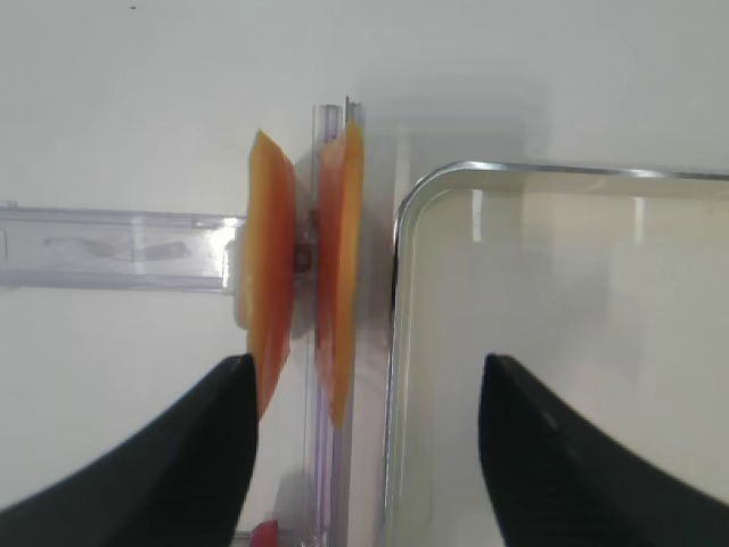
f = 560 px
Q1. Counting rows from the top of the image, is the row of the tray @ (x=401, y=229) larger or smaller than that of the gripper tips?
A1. Smaller.

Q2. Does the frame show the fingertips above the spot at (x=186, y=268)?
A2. No.

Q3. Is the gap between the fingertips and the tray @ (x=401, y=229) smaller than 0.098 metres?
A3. No.

